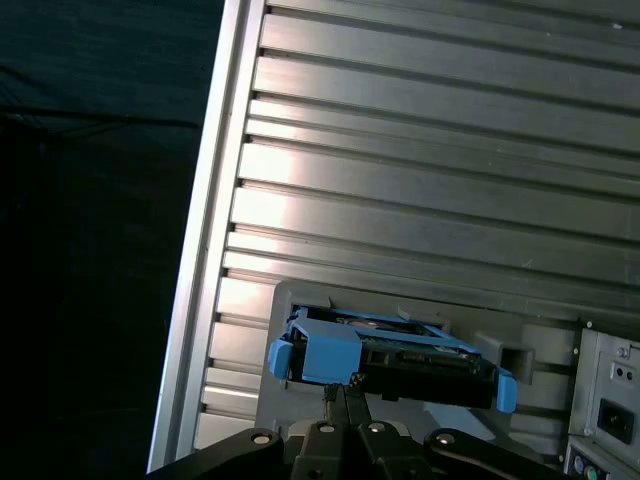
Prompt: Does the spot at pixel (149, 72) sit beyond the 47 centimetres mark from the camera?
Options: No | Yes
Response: Yes

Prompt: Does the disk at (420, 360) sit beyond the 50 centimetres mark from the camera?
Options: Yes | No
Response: No

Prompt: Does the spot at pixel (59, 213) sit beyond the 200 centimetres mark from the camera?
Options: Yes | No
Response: No

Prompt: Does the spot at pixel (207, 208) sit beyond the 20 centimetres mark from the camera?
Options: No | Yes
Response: Yes

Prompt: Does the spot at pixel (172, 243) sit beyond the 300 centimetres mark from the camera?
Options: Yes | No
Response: No

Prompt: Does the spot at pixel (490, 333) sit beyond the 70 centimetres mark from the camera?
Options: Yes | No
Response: No

